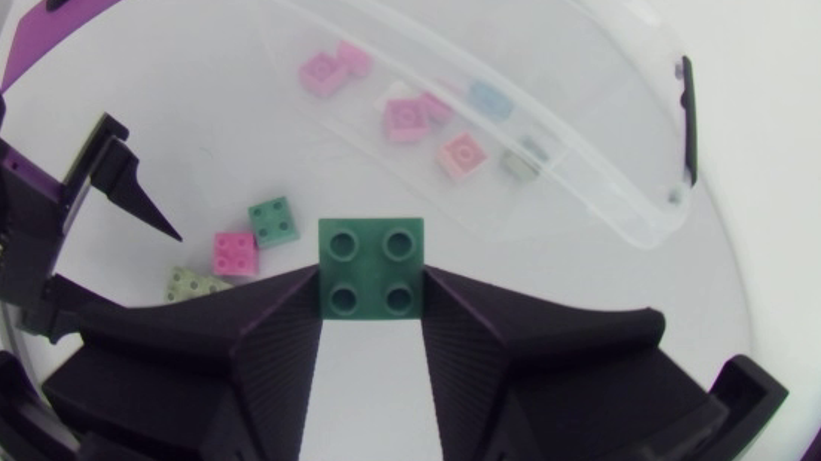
If the gripper always grabs whichever remaining object is closest to the camera, would it grab the green brick at pixel [371, 247] later than the pink brick at pixel [235, 247]? no
If the picture were reflected across its vertical centre line, is the pink brick at pixel [235, 247] then to the right or left of the green brick at pixel [371, 247]? right
If the pink brick at pixel [235, 247] were pushed straight away from the green brick at pixel [371, 247], which way would it move from the camera's view, right or left? left
